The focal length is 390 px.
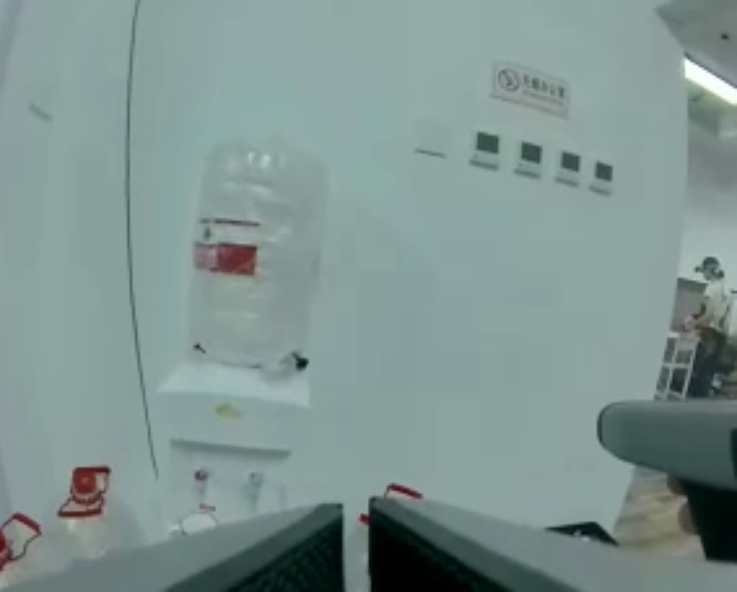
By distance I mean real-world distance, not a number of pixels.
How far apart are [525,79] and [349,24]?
528 millimetres

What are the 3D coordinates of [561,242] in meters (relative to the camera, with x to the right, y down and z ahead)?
(0.578, -0.161, 1.104)

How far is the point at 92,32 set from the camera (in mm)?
781

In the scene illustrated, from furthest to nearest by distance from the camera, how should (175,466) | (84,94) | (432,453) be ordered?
(432,453)
(84,94)
(175,466)

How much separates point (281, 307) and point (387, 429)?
525 millimetres

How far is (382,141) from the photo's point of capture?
3.207 ft

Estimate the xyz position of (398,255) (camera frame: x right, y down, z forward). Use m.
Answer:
(0.078, -0.106, 1.018)

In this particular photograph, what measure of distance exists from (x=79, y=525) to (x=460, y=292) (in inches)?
44.83

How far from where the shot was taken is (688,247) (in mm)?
3697

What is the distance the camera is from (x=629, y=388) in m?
1.22

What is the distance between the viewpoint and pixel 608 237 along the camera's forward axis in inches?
44.74

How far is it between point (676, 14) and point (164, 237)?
1.91 m

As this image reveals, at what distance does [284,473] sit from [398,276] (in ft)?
1.83

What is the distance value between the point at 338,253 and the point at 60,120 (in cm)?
80.6

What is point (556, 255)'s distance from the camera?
3.627 ft

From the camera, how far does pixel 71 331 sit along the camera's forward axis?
0.85 metres

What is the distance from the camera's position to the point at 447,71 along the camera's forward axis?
98.7cm

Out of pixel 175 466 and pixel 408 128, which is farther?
pixel 408 128

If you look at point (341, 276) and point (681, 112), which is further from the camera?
point (681, 112)

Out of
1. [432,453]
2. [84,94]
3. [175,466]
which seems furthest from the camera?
[432,453]

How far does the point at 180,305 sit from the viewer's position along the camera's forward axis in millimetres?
905

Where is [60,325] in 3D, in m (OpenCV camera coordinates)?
(-0.789, 0.073, 0.846)

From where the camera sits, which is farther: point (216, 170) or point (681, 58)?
point (681, 58)
